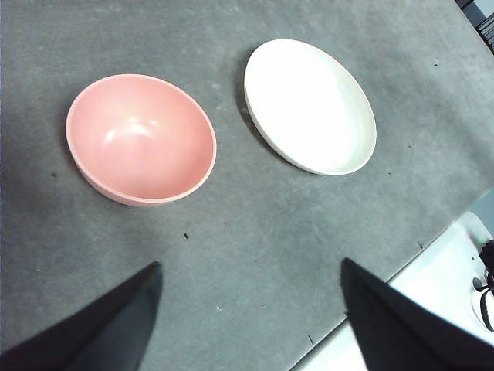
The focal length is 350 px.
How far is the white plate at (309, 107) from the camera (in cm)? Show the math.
True size ≈ 20.1 cm
Edges: (253, 52), (364, 163)
Size in the image = √((364 - 253)² + (163 - 52)²) = 157 px
Distance from the camera = focal length × true size / size in the image = 350 × 20.1 / 157 = 44.8 cm
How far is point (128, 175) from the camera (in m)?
0.320
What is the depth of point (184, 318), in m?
0.302
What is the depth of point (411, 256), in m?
0.457
